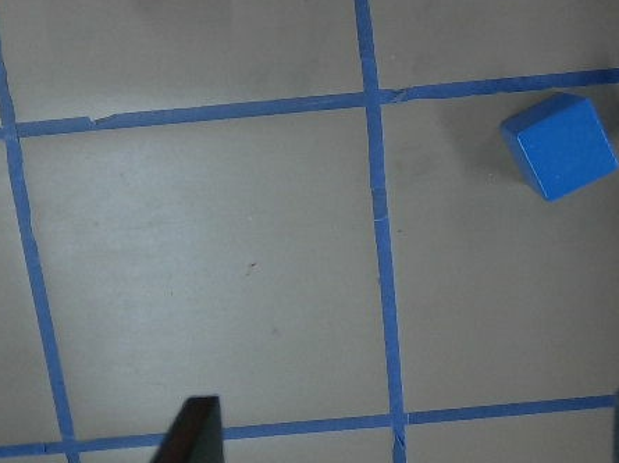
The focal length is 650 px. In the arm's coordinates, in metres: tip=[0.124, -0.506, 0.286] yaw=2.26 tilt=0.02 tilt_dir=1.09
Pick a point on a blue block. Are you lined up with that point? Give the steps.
Blue block: at (559, 145)
Spot straight below the gripper: (381, 203)
Gap right in the image ≈ 0.107 m
Gap up in the image ≈ 0.042 m
Image right, in the arm's axes = (cos(yaw), sin(yaw)) = (cos(2.26), sin(2.26)) = (-0.636, 0.772)
Image up, in the arm's axes = (-sin(yaw), cos(yaw)) = (-0.772, -0.636)
Move = gap right × image right + gap up × image up = 0.107 × (-0.636, 0.772) + 0.042 × (-0.772, -0.636) = (-0.100, 0.056) m
Goal = tip + move = (0.124, -0.506) + (-0.100, 0.056) = (0.024, -0.450) m
Distance to move = √((-0.100)² + 0.056²) = 0.115 m
Lined up (within 0.02 m)? 0.115 ≥ 0.02, so no
